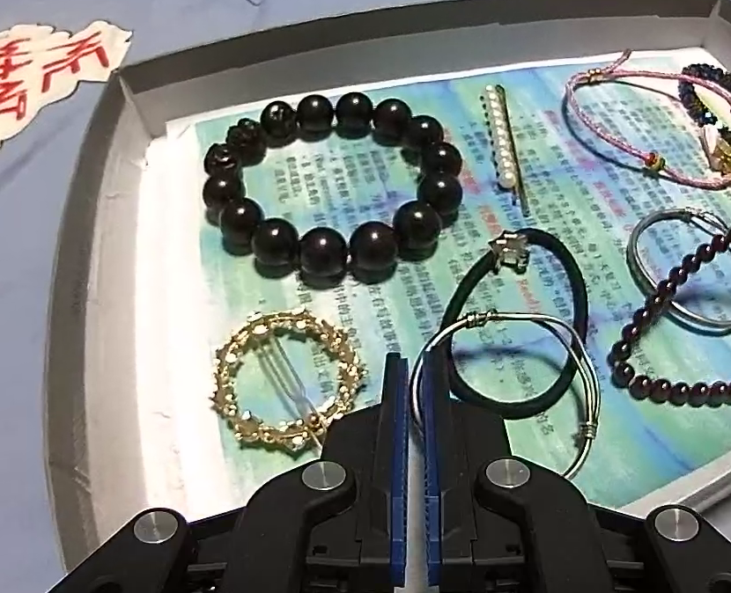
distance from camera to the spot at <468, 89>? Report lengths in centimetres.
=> ~20.7 centimetres
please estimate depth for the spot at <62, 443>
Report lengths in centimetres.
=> ~10.3 centimetres
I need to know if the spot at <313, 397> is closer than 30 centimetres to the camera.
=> Yes
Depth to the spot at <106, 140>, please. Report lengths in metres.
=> ~0.168 metres
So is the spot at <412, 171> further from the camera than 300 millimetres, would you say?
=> No
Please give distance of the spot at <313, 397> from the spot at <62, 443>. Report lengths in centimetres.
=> ~6.4 centimetres
